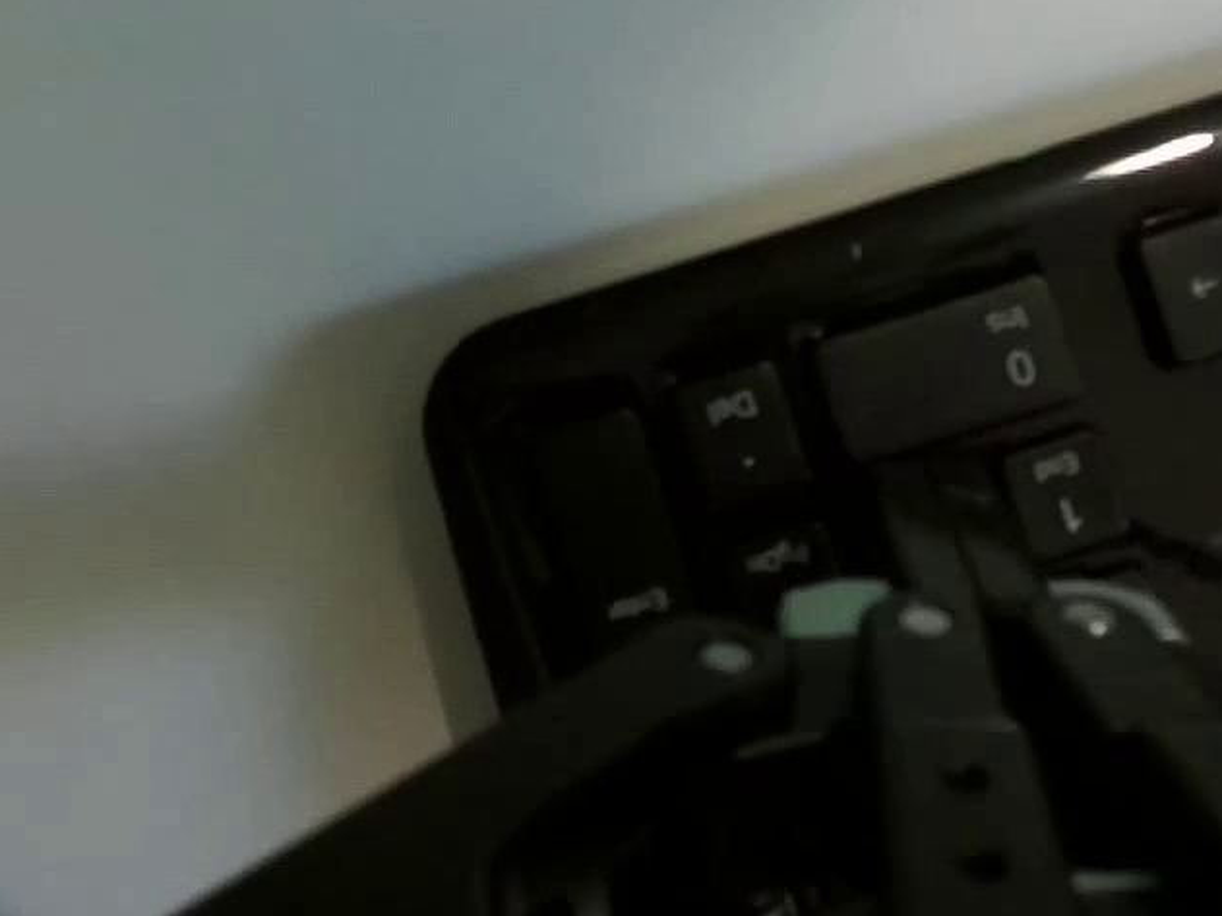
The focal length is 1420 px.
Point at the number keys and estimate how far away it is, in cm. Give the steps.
Location: (947, 370)
Edge pixels: (832, 408), (1066, 333)
Size in the image = sqrt((1066 - 832)**2 + (408 - 333)**2) = 246 px
True size ~ 3.2 cm
Depth = focal length * true size / size in the image = 1420 * 3.2 / 246 = 18.5 cm
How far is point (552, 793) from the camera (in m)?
0.102
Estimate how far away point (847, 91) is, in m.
0.198
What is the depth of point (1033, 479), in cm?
18.4
